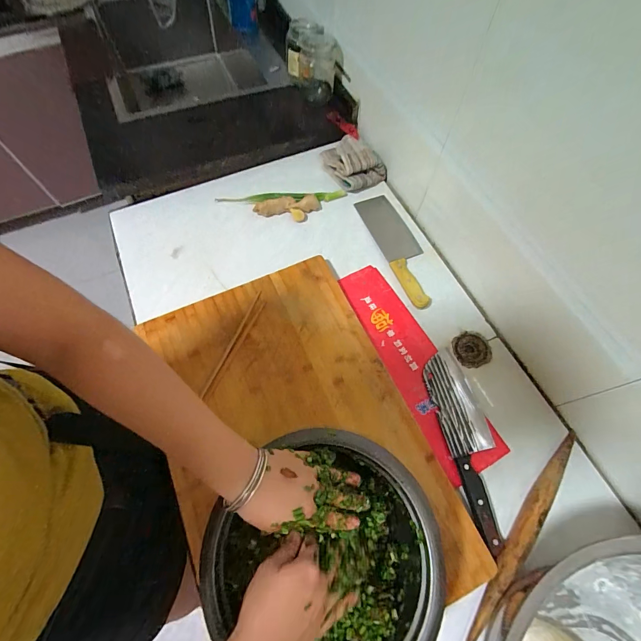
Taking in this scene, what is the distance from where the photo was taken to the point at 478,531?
47.3 centimetres

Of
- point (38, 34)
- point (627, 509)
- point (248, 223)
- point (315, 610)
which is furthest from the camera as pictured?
point (38, 34)

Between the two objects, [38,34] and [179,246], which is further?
[38,34]

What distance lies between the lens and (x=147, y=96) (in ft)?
4.138

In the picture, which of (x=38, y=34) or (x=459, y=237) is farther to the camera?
(x=38, y=34)

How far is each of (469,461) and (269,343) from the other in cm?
37.1

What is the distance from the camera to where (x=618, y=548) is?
14.45 inches

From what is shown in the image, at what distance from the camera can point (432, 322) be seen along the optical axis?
0.648 m

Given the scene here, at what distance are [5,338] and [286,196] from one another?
0.584 metres

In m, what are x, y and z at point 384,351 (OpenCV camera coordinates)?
(0.117, 0.056, 0.618)

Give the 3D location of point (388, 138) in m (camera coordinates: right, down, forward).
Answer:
(0.163, -0.436, 0.813)

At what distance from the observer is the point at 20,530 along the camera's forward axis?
29.6 cm

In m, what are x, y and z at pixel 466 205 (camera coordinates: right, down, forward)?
(0.268, -0.211, 0.627)

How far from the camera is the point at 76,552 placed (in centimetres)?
35.0

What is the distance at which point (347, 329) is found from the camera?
1.994 feet

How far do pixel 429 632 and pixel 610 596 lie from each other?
1.050ft

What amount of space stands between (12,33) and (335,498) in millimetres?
1629

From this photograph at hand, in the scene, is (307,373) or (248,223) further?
(248,223)

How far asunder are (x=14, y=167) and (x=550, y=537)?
198.4cm

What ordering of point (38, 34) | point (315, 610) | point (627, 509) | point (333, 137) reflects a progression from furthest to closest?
point (38, 34) → point (333, 137) → point (627, 509) → point (315, 610)

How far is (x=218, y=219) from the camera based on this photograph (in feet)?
2.467

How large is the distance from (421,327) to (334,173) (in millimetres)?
411

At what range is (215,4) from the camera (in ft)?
3.769
